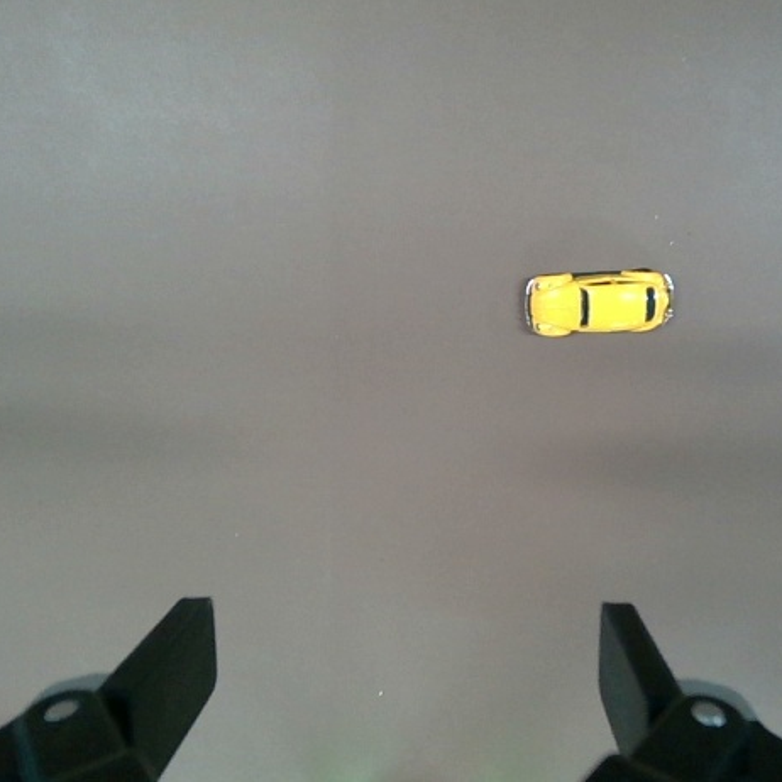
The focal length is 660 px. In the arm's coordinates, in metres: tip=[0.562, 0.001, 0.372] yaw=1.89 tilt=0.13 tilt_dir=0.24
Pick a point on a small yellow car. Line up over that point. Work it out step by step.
Small yellow car: pixel (589, 300)
Where the gripper would land: (442, 340)
Error right in the image ≈ 0.111 m
Error up in the image ≈ 0.036 m
Image right, in the arm's axes = (cos(yaw), sin(yaw)) = (cos(1.89), sin(1.89)) = (-0.314, 0.949)
Image up, in the arm's axes = (-sin(yaw), cos(yaw)) = (-0.949, -0.314)
Move = error right * image right + error up * image up = 0.111 * (-0.314, 0.949) + 0.036 * (-0.949, -0.314) = (-0.069, 0.094) m
Goal = tip + move = (0.562, 0.001) + (-0.069, 0.094) = (0.493, 0.095) m
Distance to move = sqrt((-0.069)^2 + 0.094^2) = 0.117 m
Lined up before moving (within 0.02 m)? 0.117 >= 0.02, so no
